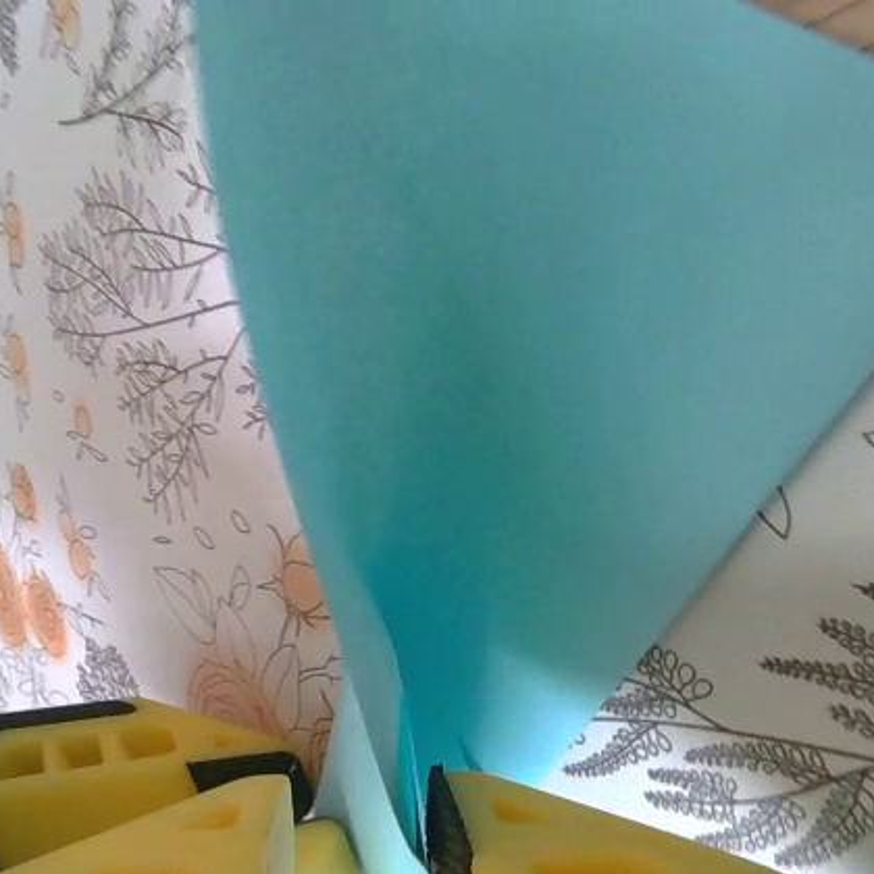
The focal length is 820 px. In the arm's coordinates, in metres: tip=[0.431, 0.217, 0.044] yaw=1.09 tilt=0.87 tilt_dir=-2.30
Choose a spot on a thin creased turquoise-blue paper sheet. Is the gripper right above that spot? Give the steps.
Thin creased turquoise-blue paper sheet: at (579, 259)
Spot straight below the gripper: (523, 720)
Error right in the picture ≈ 0.008 m
Error up in the picture ≈ 0.061 m
Picture right, in the arm's axes = (cos(yaw), sin(yaw)) = (cos(1.09), sin(1.09)) = (0.462, 0.887)
Picture up, in the arm's axes = (-sin(yaw), cos(yaw)) = (-0.887, 0.462)
Move = error right × picture right + error up × picture up = 0.008 × (0.462, 0.887) + 0.061 × (-0.887, 0.462) = (-0.050, 0.035) m
New position = tip + move = (0.431, 0.217) + (-0.050, 0.035) = (0.381, 0.252) m
Length of the move = √((-0.050)² + 0.035²) = 0.061 m
Lined up (within 0.02 m)? 0.061 ≥ 0.02, so no
